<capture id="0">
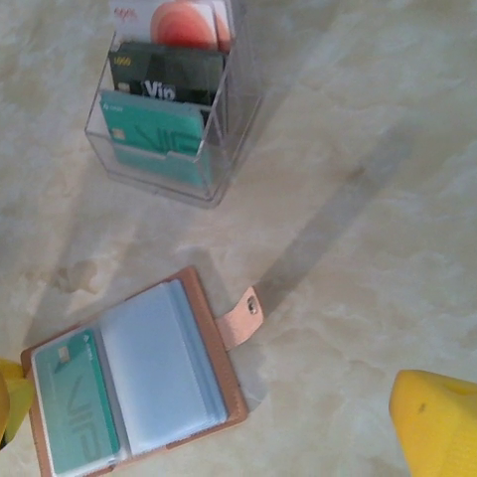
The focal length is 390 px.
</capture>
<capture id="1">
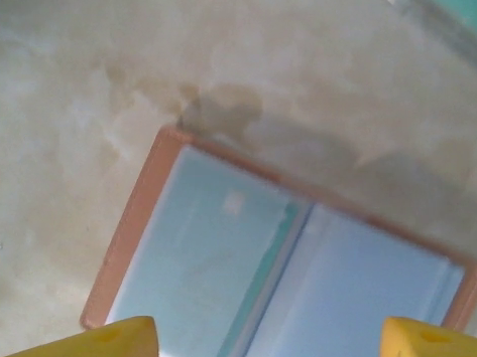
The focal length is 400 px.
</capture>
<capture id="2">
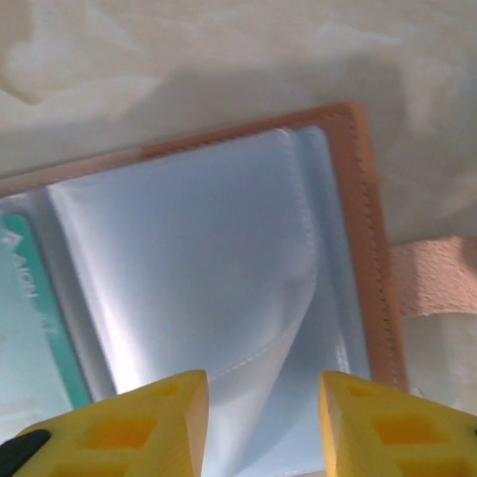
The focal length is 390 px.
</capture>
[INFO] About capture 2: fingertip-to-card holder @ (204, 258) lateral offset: 1.5 cm to the left.
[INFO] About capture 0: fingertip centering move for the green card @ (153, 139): 3.1 cm to the left and 1.8 cm up.
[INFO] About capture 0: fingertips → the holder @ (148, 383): 17.5 cm.
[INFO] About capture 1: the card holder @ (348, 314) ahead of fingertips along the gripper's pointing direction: 6.2 cm.
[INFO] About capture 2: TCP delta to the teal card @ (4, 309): 6.8 cm to the left, 1.3 cm up and 1.5 cm forward.
